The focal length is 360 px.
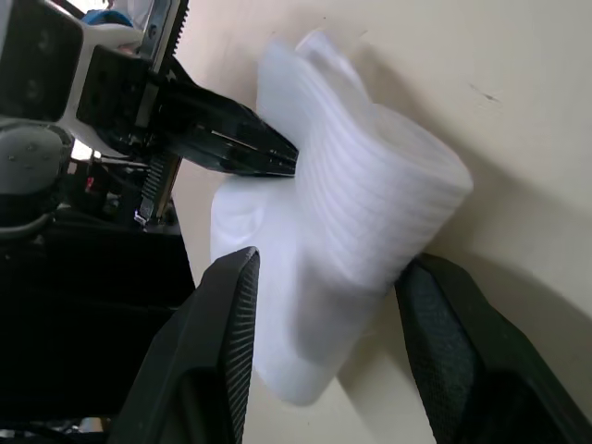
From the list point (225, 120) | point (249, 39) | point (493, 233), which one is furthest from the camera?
point (249, 39)

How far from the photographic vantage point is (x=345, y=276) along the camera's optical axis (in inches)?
3.62

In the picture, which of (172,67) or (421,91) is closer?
(421,91)

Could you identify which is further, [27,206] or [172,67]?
[27,206]

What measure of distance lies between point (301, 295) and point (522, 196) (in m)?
0.063

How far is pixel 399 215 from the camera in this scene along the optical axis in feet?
0.264

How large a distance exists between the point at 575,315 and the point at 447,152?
4.6cm

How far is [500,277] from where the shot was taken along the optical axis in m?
0.085

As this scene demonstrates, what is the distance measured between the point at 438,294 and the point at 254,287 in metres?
0.045

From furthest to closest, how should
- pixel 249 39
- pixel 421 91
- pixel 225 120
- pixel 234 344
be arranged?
pixel 249 39, pixel 225 120, pixel 421 91, pixel 234 344

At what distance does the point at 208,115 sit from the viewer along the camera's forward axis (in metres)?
0.161

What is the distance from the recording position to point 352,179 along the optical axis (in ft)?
0.275

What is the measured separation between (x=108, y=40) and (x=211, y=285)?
0.480ft

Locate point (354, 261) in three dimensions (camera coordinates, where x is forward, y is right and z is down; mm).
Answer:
(88, 15, 10)

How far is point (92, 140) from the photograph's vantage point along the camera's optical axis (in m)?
0.174

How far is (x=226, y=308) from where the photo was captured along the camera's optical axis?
0.068m

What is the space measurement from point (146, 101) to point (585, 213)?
0.169m

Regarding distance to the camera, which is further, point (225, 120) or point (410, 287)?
point (225, 120)

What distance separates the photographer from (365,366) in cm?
10.9

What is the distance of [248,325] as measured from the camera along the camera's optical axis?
0.078 meters

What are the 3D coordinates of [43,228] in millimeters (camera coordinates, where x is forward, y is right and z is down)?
(310, -218, 7)

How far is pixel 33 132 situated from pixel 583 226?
0.274 metres

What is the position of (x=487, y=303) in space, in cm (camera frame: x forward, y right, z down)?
(7.1, 3.9, 1.7)
